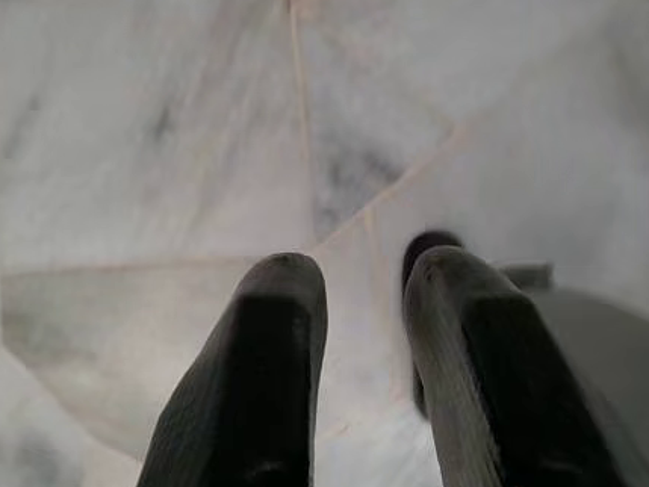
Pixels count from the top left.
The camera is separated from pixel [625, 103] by 0.635 m.
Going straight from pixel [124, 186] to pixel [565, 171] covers 0.477 m.
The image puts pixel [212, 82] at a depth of 0.675 m.
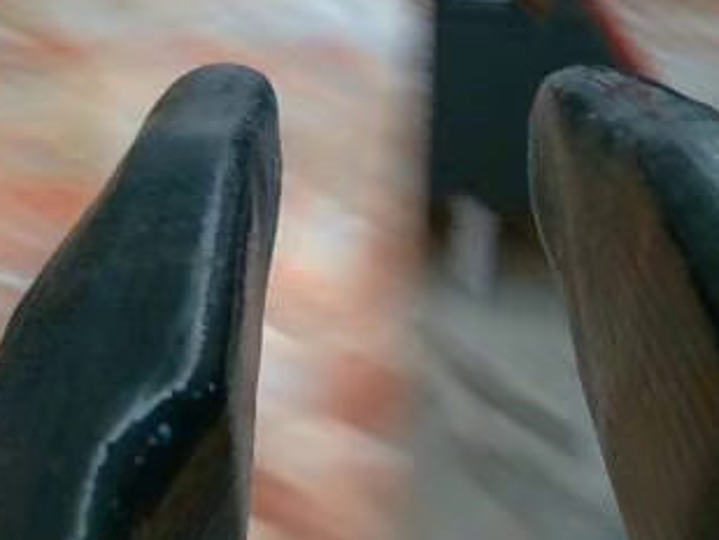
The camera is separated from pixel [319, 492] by 0.273 m.
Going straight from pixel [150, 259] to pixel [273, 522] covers 0.208 m.
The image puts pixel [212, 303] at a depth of 0.061 m.
